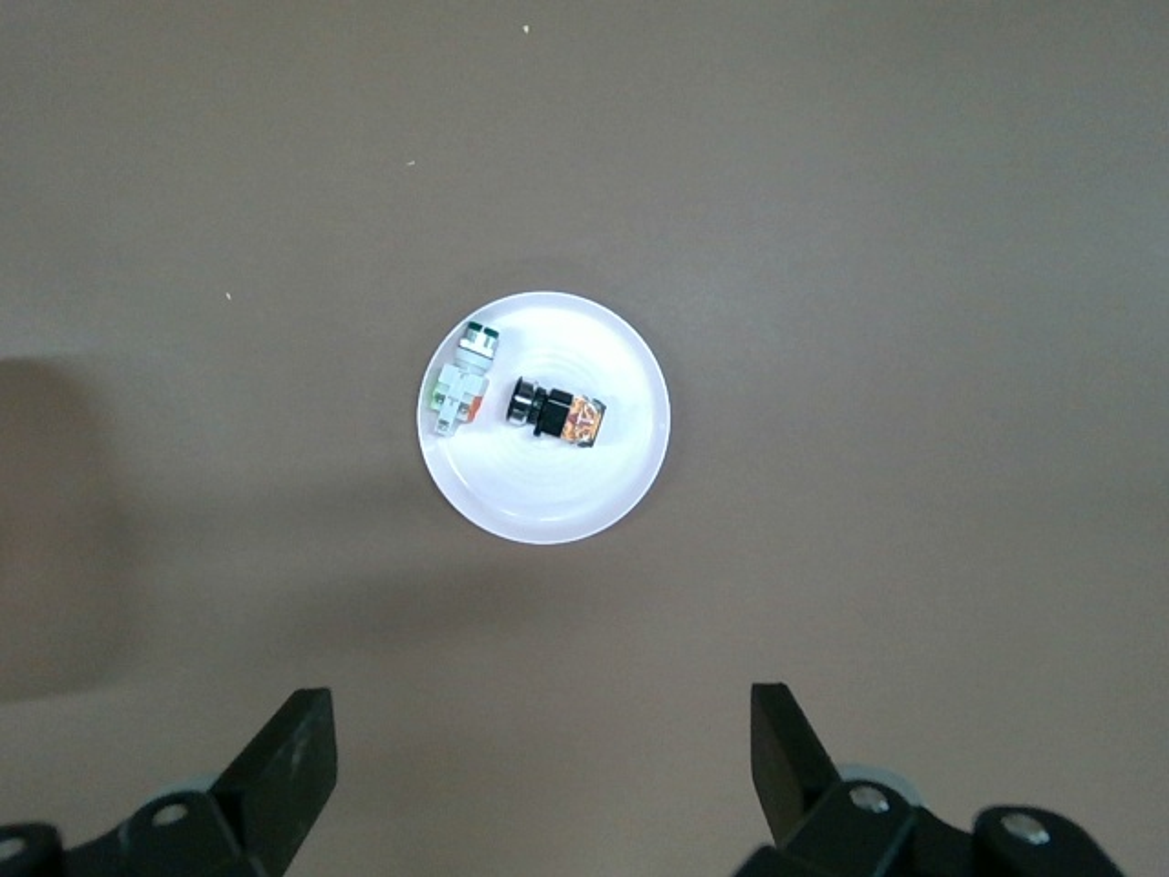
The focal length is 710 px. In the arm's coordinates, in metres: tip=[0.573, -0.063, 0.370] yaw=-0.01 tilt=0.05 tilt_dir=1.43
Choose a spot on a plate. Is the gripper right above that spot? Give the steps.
Plate: pixel (530, 488)
Spot straight below the gripper: (566, 488)
Offset right in the picture ≈ -0.028 m
Offset up in the picture ≈ 0.001 m
Picture right, in the arm's axes = (cos(yaw), sin(yaw)) = (cos(-0.01), sin(-0.01)) = (1.000, -0.010)
Picture up, in the arm's axes = (-sin(yaw), cos(yaw)) = (0.010, 1.000)
Move = offset right × picture right + offset up × picture up = -0.028 × (1.000, -0.010) + 0.001 × (0.010, 1.000) = (-0.028, 0.001) m
New position = tip + move = (0.573, -0.063) + (-0.028, 0.001) = (0.545, -0.062) m
Distance to move = √((-0.028)² + 0.001²) = 0.028 m
Lined up (within 0.02 m)? 0.028 ≥ 0.02, so no
